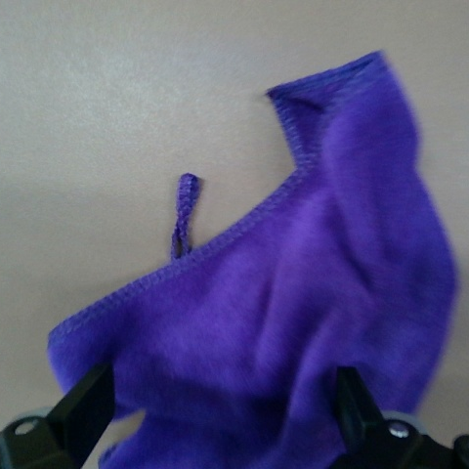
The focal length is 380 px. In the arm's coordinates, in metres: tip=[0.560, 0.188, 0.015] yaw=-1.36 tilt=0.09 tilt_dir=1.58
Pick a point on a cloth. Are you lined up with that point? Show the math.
Cloth: at (228, 341)
Where the gripper would land: (228, 373)
Offset right in the image ~ 0.001 m
Offset up in the image ~ 0.019 m
Image right, in the arm's axes = (cos(yaw), sin(yaw)) = (cos(-1.36), sin(-1.36)) = (0.209, -0.978)
Image up, in the arm's axes = (-sin(yaw), cos(yaw)) = (0.978, 0.209)
Move = offset right * image right + offset up * image up = 0.001 * (0.209, -0.978) + 0.019 * (0.978, 0.209) = (0.019, 0.003) m
Goal = tip + move = (0.560, 0.188) + (0.019, 0.003) = (0.579, 0.191) m
Distance to move = sqrt(0.019**2 + 0.003**2) = 0.019 m
Lined up (within 0.02 m)? 0.019 < 0.02, so yes
